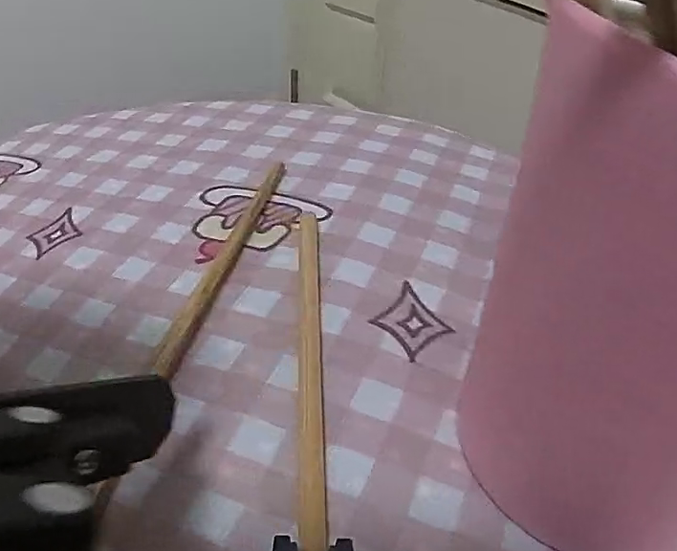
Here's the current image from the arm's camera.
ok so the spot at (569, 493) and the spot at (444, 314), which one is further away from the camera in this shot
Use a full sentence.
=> In terms of distance to the camera, between the spot at (569, 493) and the spot at (444, 314) the larger belongs to the spot at (444, 314).
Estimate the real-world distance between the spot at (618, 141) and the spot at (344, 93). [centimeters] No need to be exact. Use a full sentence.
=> In the real scene, the spot at (618, 141) and the spot at (344, 93) are separated by 147cm, point to point.
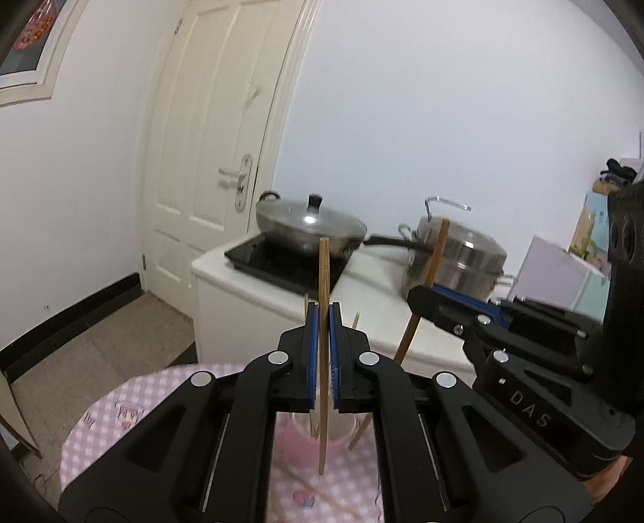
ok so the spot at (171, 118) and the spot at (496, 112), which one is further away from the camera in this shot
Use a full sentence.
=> In terms of distance to the camera, between the spot at (171, 118) and the spot at (496, 112) the larger belongs to the spot at (171, 118).
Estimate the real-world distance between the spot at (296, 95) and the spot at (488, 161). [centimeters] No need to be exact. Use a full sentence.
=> In the real scene, the spot at (296, 95) and the spot at (488, 161) are separated by 77cm, point to point.
